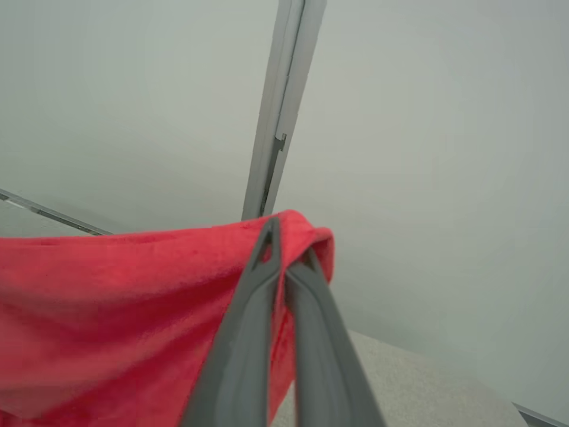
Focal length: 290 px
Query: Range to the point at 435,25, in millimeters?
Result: It's 397 mm away.
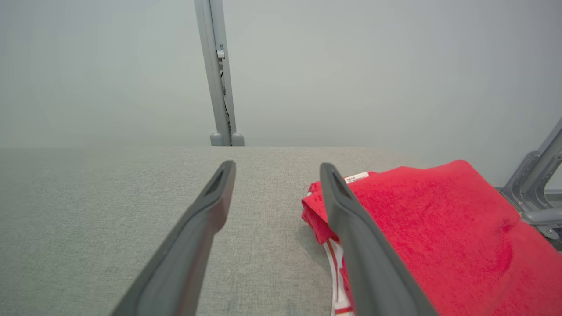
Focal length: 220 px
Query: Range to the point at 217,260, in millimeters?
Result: It's 208 mm away.
